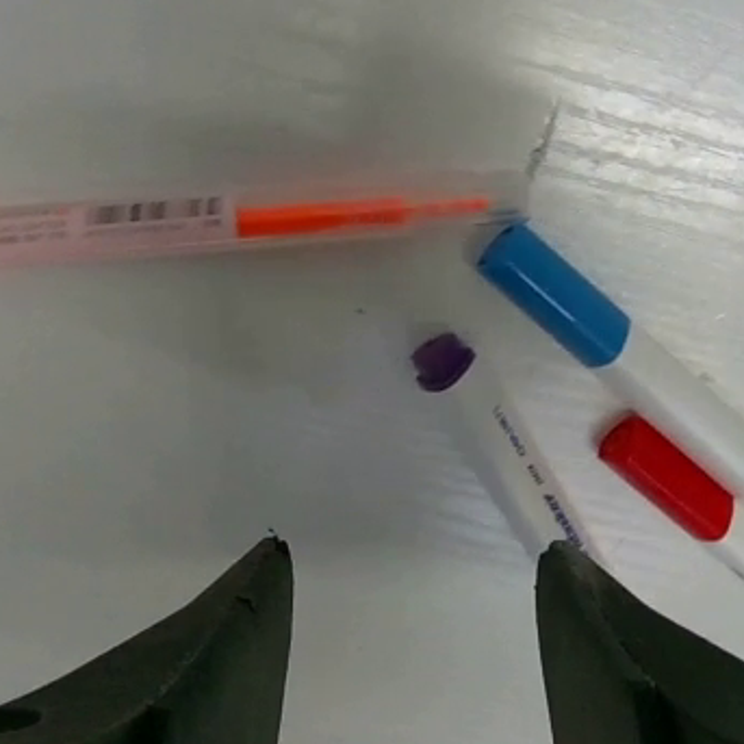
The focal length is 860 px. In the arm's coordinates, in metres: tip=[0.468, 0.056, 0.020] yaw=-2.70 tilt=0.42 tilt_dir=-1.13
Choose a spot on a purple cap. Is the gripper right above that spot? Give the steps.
Purple cap: pixel (445, 356)
Where the gripper would land: (414, 460)
Gap right in the image ≈ 0.007 m
Gap up in the image ≈ 0.023 m
Image right, in the arm's axes = (cos(yaw), sin(yaw)) = (cos(-2.70), sin(-2.70)) = (-0.904, -0.427)
Image up, in the arm's axes = (-sin(yaw), cos(yaw)) = (0.427, -0.904)
Move = gap right × image right + gap up × image up = 0.007 × (-0.904, -0.427) + 0.023 × (0.427, -0.904) = (0.003, -0.024) m
Target = tip + move = (0.468, 0.056) + (0.003, -0.024) = (0.471, 0.032) m
Distance to move = √(0.003² + (-0.024)²) = 0.024 m
Lined up (within 0.02 m)? 0.024 ≥ 0.02, so no
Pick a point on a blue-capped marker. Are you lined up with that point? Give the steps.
Blue-capped marker: pixel (528, 270)
Where the gripper would land: (414, 460)
Gap right in the image ≈ 0.021 m
Gap up in the image ≈ 0.043 m
Image right, in the arm's axes = (cos(yaw), sin(yaw)) = (cos(-2.70), sin(-2.70)) = (-0.904, -0.427)
Image up, in the arm's axes = (-sin(yaw), cos(yaw)) = (0.427, -0.904)
Move = gap right × image right + gap up × image up = 0.021 × (-0.904, -0.427) + 0.043 × (0.427, -0.904) = (-0.001, -0.048) m
Target = tip + move = (0.468, 0.056) + (-0.001, -0.048) = (0.467, 0.008) m
Distance to move = √((-0.001)² + (-0.048)²) = 0.048 m
Lined up (within 0.02 m)? 0.048 ≥ 0.02, so no
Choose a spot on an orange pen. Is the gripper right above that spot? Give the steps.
Orange pen: pixel (133, 224)
Where the gripper would land: (414, 460)
Gap right in the image ≈ -0.053 m
Gap up in the image ≈ 0.050 m
Image right, in the arm's axes = (cos(yaw), sin(yaw)) = (cos(-2.70), sin(-2.70)) = (-0.904, -0.427)
Image up, in the arm's axes = (-sin(yaw), cos(yaw)) = (0.427, -0.904)
Move = gap right × image right + gap up × image up = -0.053 × (-0.904, -0.427) + 0.050 × (0.427, -0.904) = (0.069, -0.023) m
Target = tip + move = (0.468, 0.056) + (0.069, -0.023) = (0.537, 0.033) m
Distance to move = √(0.069² + (-0.023)²) = 0.073 m
Lined up (within 0.02 m)? 0.073 ≥ 0.02, so no
